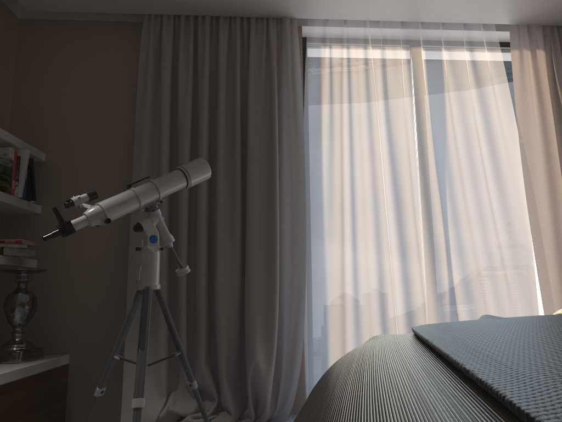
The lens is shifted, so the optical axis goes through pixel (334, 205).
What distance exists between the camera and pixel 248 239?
9.21ft

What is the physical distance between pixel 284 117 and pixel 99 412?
6.70ft

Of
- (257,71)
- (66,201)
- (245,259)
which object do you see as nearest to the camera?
(66,201)

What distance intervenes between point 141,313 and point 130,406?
78 centimetres

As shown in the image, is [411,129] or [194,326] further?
[411,129]

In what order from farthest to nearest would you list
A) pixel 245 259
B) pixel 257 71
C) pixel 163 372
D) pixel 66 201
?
pixel 257 71, pixel 245 259, pixel 163 372, pixel 66 201

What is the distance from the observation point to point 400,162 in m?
3.09

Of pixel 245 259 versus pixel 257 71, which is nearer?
pixel 245 259

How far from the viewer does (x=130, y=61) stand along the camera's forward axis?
3151mm

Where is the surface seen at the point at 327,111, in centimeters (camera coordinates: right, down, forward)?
(-4, -62, 318)

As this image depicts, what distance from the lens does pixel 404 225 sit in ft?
9.94

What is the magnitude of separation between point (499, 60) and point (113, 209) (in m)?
2.65

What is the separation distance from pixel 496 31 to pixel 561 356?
3.40 metres

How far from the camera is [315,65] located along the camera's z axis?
10.5 feet

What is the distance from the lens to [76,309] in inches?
112

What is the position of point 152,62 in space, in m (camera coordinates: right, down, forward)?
(-1.15, -0.91, 3.06)

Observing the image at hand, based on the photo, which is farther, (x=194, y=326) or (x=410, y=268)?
(x=410, y=268)

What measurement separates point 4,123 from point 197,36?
4.24 feet

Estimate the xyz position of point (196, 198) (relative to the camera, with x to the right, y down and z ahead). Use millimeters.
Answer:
(-840, -49, 2941)

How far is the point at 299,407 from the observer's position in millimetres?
2867

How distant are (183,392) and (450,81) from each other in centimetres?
258

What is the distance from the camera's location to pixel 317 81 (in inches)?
125

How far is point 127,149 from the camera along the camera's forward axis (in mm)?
3046
